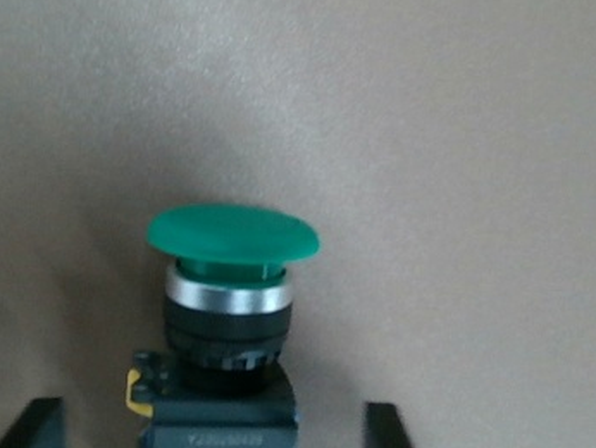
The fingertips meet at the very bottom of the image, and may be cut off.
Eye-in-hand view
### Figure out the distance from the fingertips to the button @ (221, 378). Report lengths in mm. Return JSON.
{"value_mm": 26}

